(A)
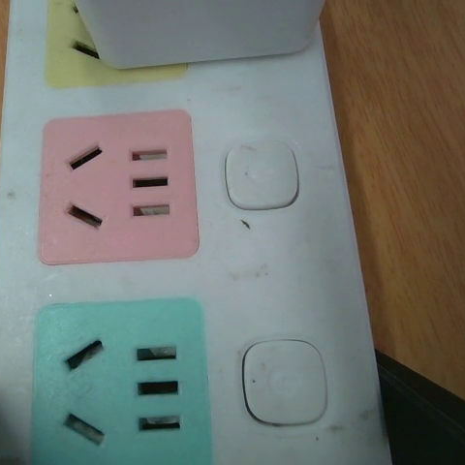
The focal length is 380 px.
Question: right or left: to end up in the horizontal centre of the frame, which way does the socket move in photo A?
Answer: right

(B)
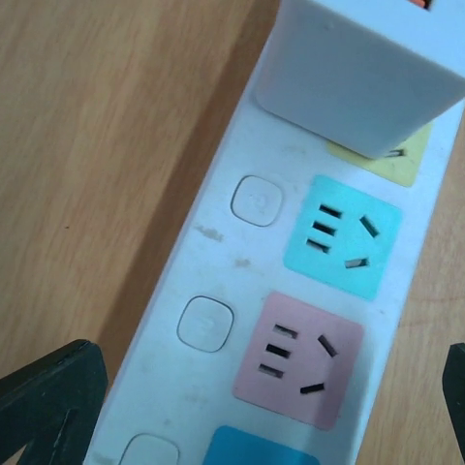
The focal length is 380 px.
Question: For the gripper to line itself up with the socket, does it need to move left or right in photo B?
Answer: right

